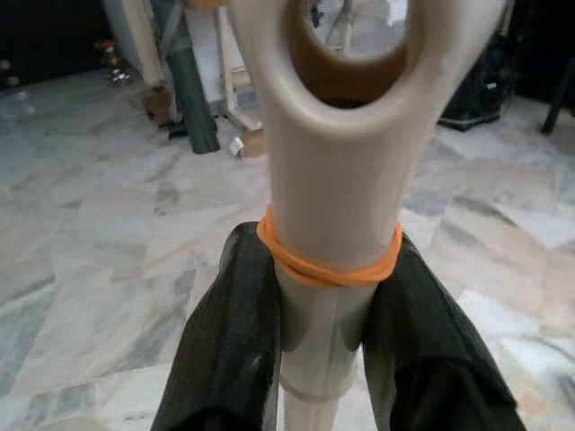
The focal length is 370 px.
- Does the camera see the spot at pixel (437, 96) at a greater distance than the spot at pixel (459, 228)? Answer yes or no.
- No
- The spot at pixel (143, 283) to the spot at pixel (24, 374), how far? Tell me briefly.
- Just about 34.7cm.
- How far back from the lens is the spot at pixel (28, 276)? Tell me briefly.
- Estimated at 116.5cm.
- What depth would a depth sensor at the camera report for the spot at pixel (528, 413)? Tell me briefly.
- Roughly 74.7cm.
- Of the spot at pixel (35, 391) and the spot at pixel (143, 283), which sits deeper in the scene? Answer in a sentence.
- The spot at pixel (143, 283) is deeper.
